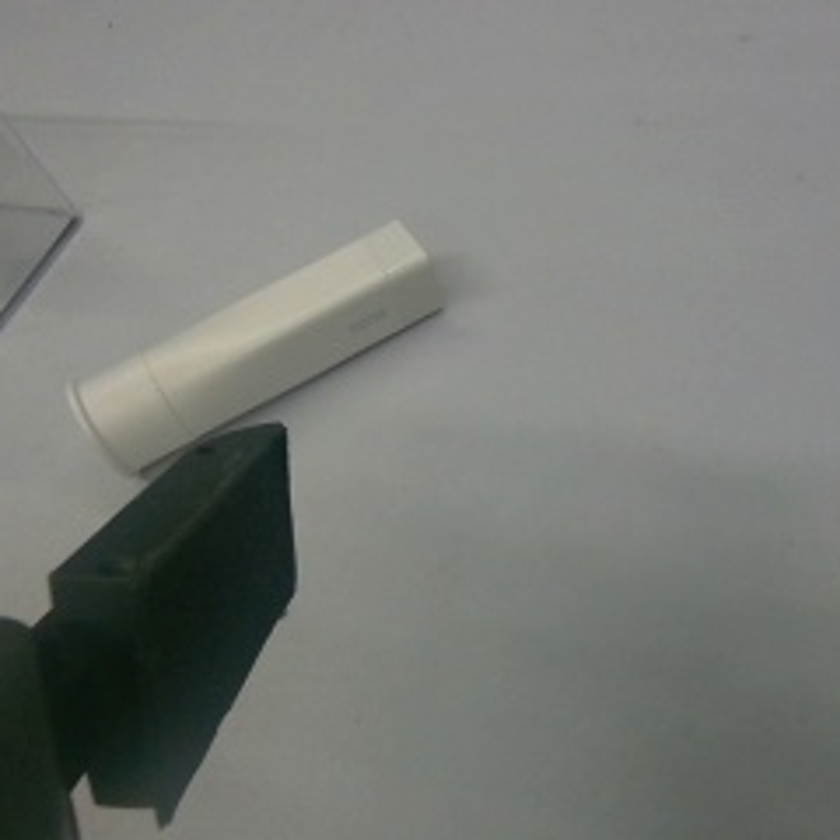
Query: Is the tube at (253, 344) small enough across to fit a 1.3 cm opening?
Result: No.
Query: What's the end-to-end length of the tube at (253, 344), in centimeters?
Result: 8.4
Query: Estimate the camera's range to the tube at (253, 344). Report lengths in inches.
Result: 6.9
